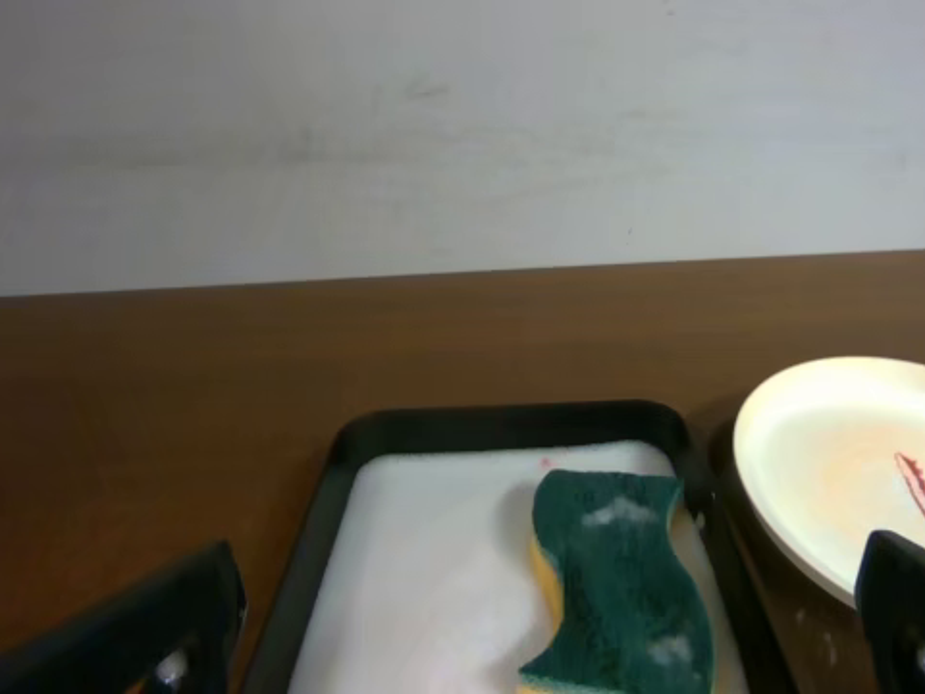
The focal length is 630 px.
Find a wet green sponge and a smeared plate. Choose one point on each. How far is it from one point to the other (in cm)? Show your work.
Wet green sponge: pixel (633, 642), depth: about 22.8 cm
Smeared plate: pixel (881, 444), depth: about 35.3 cm
Gap in the image plane: about 16.6 cm
Depth gap = 35.3 - 22.8 = 12.5 cm
Total distance = sqrt(gap in the image plane^2 + depth gap^2) = sqrt(16.6^2 + 12.5^2) = 20.8 cm
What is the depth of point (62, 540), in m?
0.320
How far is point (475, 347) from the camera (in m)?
0.489
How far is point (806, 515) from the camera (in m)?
0.315
